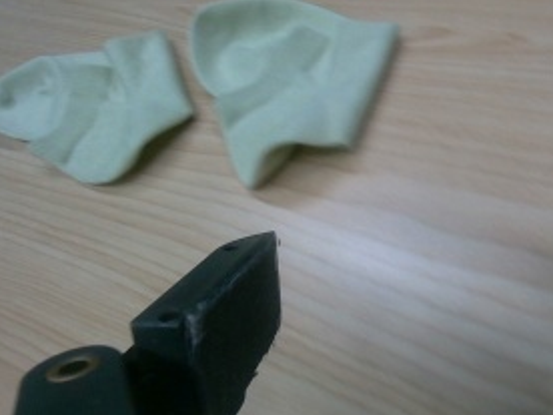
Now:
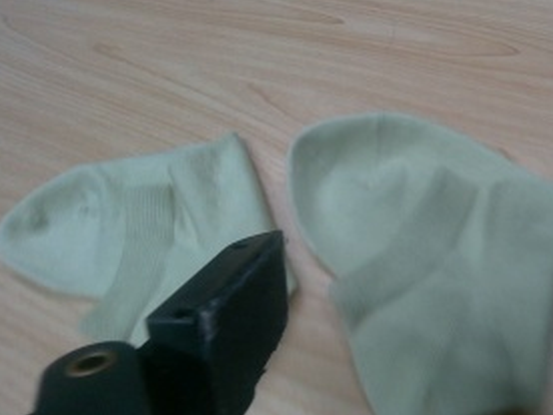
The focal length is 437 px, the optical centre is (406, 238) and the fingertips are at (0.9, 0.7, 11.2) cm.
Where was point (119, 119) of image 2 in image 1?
[77, 41]
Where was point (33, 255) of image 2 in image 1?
[0, 119]
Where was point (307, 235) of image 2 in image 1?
[203, 79]
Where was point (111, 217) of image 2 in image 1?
[61, 89]
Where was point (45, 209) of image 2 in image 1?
[12, 90]
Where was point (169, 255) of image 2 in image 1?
[102, 105]
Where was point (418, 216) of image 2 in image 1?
[283, 56]
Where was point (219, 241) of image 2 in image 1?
[140, 91]
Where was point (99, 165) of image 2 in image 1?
[54, 57]
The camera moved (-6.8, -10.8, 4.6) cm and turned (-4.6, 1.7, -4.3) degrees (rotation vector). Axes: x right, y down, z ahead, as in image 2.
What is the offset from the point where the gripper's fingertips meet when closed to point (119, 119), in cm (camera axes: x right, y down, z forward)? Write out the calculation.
In image 1: (77, 41)
Lens distortion: small
Without the rotation = (77, 41) rotated by (4.6, -1.7, 4.3) degrees = (59, -35)
Disparity in y = -35 - 119 = -154 px
Pixels from centre = -35 - 238 = -273 px
Depth = (focal length × move down - pixels from centre × move ahead) / disparity = (437 × (-10.8) - (-273) × 4.6) / (-154) = (-4719.6 - (-1255.8)) / (-154) = -3463.8 / (-154) = 22.5 cm
Right of the camera = (x - centre x) × depth / focal length = (119 - 406) × 22.5 / 437 = -14.8 cm
Down from the camera = (y - centre y) × depth / focal length = (119 - 238) × 22.5 / 437 = -6.1 cm
Offset = (right, down, depth) - fingertips = (-14.8, -6.1, 22.5) - (0.9, 0.7, 11.2) = (-15.7, -6.8, 11.3) cm
Between the fingers? no
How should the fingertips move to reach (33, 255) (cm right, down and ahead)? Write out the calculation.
In image 1: (0, 119)
Lens distortion: small
Without the rotation = (0, 119) rotated by (4.6, -1.7, 4.3) degrees = (-25, 44)
Disparity in y = 44 - 255 = -211 px
Pixels from centre = 44 - 238 = -194 px
Depth = (focal length × move down - pixels from centre × move ahead) / disparity = (437 × (-10.8) - (-194) × 4.6) / (-211) = (-4719.6 - (-892.4)) / (-211) = -3827.2 / (-211) = 18.1 cm
Right of the camera ≈ -15.6 cm
Down from the camera ≈ 0.7 cm
Offset = (right, down, depth) - fingertips = (-15.6, 0.7, 18.1) - (0.9, 0.7, 11.2) = (-16.5, 0.0, 6.9) cm
Between the fingers? no
